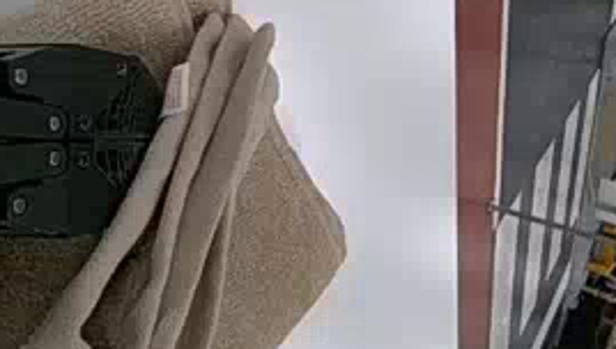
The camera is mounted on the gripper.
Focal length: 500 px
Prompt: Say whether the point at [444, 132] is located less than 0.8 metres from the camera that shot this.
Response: yes

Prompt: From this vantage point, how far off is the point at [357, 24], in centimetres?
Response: 35.9 centimetres

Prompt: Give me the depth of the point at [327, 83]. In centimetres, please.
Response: 35.0 centimetres

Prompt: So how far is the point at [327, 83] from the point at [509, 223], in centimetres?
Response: 406.4 centimetres

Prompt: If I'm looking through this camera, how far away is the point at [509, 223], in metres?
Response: 4.037 metres

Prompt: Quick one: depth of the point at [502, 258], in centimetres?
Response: 411.7 centimetres

